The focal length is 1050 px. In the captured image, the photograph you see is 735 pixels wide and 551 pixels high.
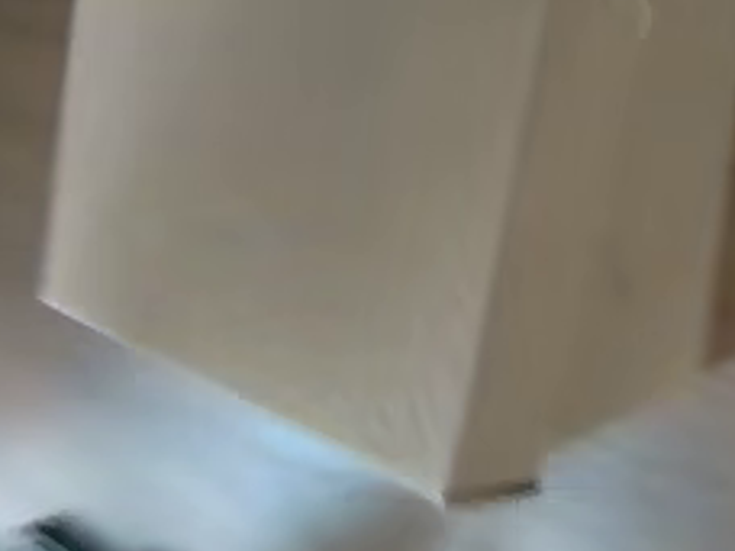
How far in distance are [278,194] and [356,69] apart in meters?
0.044

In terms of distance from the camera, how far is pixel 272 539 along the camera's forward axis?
558mm

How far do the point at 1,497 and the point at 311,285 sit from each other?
23.27 inches

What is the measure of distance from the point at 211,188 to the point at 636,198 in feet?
0.423

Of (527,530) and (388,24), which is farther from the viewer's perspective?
(527,530)

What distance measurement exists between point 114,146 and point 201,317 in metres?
0.074

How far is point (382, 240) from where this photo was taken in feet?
0.919

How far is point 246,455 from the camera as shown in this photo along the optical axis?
55.9cm

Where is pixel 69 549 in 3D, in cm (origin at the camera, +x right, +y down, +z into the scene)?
(-19.6, 18.5, 72.9)

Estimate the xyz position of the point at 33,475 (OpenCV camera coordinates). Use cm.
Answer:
(-22.7, 14.0, 76.2)

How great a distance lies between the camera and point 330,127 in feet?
0.973

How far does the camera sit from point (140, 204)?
35.7cm

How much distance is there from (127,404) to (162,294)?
31.3cm

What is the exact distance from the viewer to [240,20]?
326 millimetres

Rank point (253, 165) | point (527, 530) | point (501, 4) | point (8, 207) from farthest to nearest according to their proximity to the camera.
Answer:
1. point (8, 207)
2. point (527, 530)
3. point (253, 165)
4. point (501, 4)

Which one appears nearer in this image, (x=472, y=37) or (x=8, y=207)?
(x=472, y=37)

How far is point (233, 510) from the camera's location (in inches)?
22.87

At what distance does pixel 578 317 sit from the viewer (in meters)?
0.285

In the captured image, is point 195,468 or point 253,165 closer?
point 253,165

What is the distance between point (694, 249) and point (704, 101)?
0.155 feet

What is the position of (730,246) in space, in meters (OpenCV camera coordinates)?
(0.117, -0.010, 0.327)

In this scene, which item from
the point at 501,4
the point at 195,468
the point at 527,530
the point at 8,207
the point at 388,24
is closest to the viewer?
the point at 501,4

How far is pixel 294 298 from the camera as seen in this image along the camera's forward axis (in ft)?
0.993
